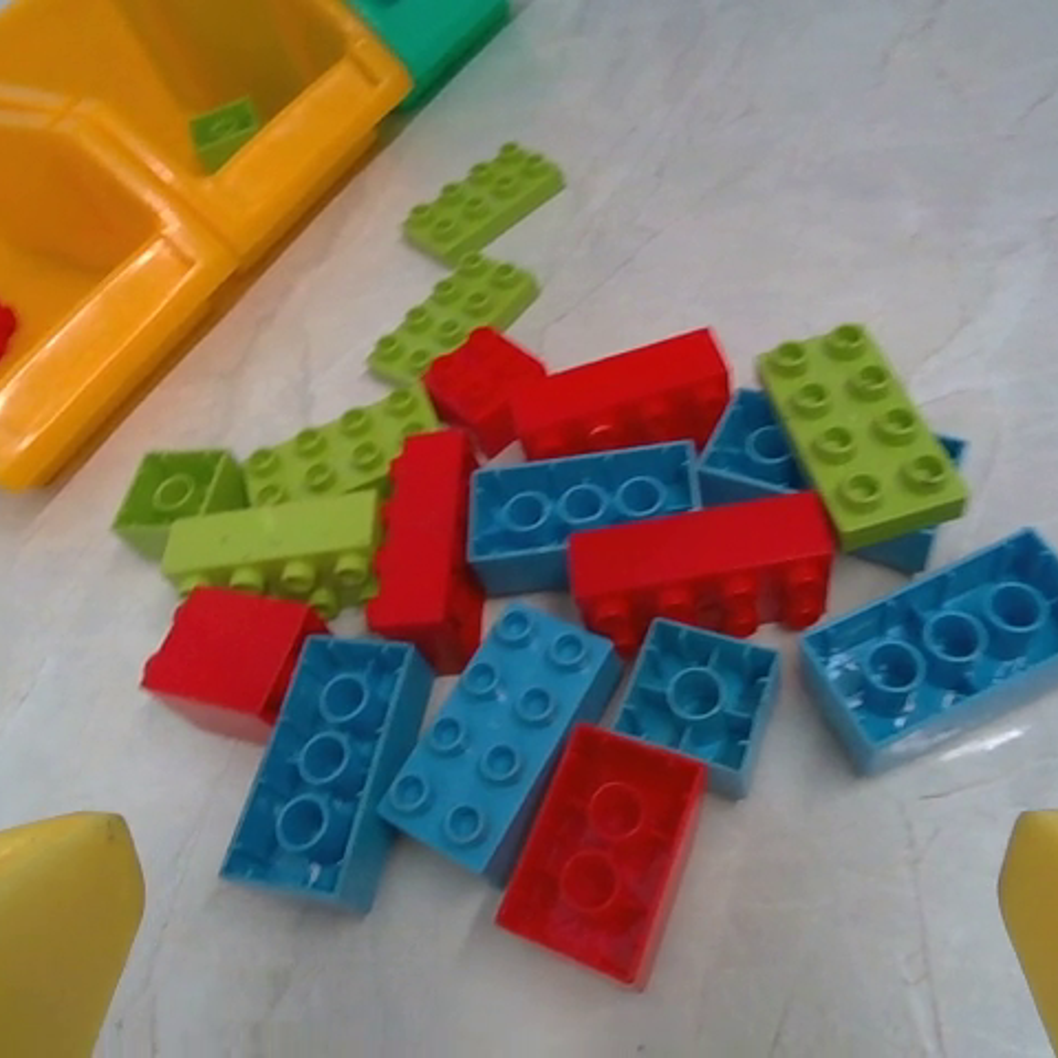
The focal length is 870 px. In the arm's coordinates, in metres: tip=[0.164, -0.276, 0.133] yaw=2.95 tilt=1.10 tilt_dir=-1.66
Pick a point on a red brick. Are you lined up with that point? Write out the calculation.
Red brick: at (602, 849)
Where the gripper would land, going straight down: (673, 1014)
Error right in the image ≈ -0.011 m
Error up in the image ≈ 0.030 m
Image right, in the arm's axes = (cos(yaw), sin(yaw)) = (cos(2.95), sin(2.95)) = (-0.982, 0.190)
Image up, in the arm's axes = (-sin(yaw), cos(yaw)) = (-0.190, -0.982)
Move = error right · image right + error up · image up = -0.011 · (-0.982, 0.190) + 0.030 · (-0.190, -0.982) = (0.005, -0.032) m
Target = tip + move = (0.164, -0.276) + (0.005, -0.032) = (0.169, -0.308) m
Length of the move = √(0.005² + (-0.032)²) = 0.032 m
Lined up (within 0.02 m)? 0.032 ≥ 0.02, so no
